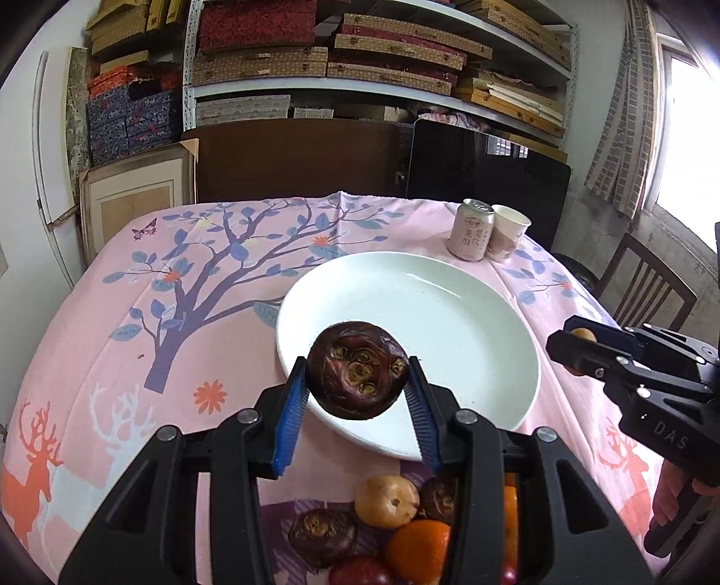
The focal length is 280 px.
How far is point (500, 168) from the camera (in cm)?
103.3
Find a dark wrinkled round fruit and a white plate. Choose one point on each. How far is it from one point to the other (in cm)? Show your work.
Dark wrinkled round fruit: pixel (356, 370), depth ~ 10.5 cm
White plate: pixel (471, 342), depth ~ 27.7 cm
Difference in the image plane ~ 12.6 cm
Depth difference = 27.7 - 10.5 = 17.2 cm
Total distance = sqrt(difference in the image plane**2 + depth difference**2) = sqrt(12.6**2 + 17.2**2) = 21.3 cm
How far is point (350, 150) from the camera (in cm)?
99.5
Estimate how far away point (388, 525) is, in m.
0.124
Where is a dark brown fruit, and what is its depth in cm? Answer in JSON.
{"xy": [438, 492], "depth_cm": 14.5}
